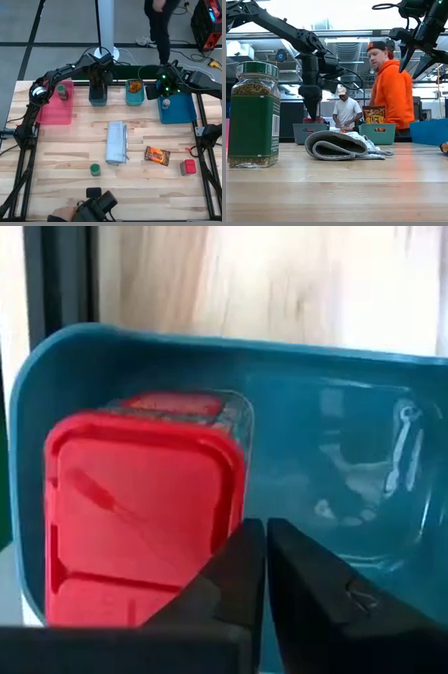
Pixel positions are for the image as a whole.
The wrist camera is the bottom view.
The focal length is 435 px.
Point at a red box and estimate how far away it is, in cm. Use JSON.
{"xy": [145, 526], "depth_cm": 10.1}
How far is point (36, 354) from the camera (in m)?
0.12
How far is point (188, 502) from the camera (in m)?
0.10
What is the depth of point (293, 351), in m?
0.13
